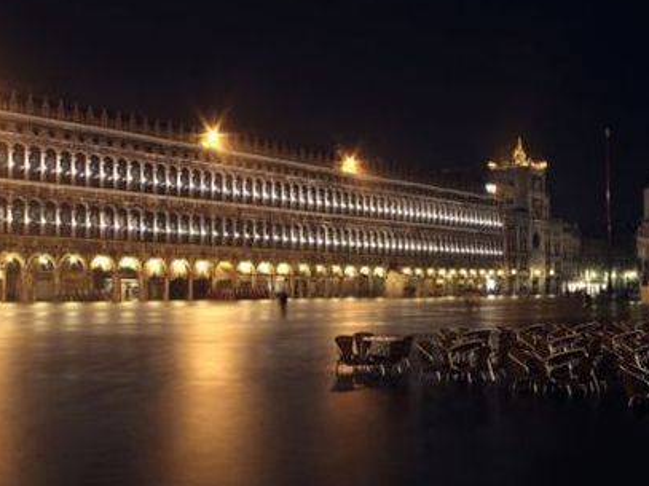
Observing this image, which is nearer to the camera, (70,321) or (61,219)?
(70,321)

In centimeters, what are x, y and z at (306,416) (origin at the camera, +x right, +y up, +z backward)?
(-22, -223, -1182)

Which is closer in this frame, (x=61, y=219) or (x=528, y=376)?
(x=528, y=376)

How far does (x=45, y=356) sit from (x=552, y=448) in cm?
1383

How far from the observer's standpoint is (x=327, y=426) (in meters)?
11.1

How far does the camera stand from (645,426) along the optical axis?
1104cm

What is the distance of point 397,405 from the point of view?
13.0 m

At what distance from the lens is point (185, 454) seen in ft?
30.6

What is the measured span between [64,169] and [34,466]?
74065 mm

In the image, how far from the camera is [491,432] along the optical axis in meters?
10.8

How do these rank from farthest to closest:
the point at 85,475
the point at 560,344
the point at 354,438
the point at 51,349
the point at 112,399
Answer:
1. the point at 51,349
2. the point at 560,344
3. the point at 112,399
4. the point at 354,438
5. the point at 85,475

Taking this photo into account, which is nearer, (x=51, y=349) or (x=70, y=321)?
(x=51, y=349)

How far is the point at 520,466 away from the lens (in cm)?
883

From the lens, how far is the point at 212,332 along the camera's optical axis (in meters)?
30.1

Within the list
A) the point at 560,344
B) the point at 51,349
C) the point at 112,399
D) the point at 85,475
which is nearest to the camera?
the point at 85,475

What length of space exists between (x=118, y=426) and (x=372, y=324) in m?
25.3

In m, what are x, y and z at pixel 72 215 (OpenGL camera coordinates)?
(-21.31, 2.28, -78.69)

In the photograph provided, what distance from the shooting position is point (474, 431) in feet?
35.7

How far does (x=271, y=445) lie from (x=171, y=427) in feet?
5.38

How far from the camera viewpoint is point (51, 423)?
1128 centimetres

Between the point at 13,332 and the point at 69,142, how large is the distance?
52.9 m

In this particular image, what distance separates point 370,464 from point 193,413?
3.75 meters

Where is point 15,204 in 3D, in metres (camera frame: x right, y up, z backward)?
(-24.75, 3.05, -74.53)
